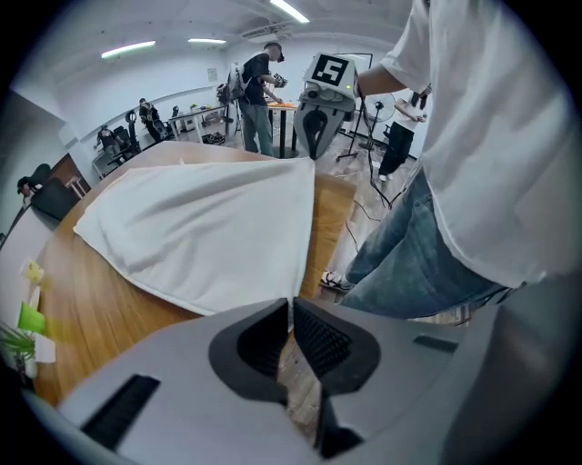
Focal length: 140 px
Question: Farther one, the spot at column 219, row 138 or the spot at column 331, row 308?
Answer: the spot at column 219, row 138

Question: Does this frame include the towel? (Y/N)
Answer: Y

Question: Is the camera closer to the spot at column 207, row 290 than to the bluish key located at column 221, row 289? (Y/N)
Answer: can't see any bluish key

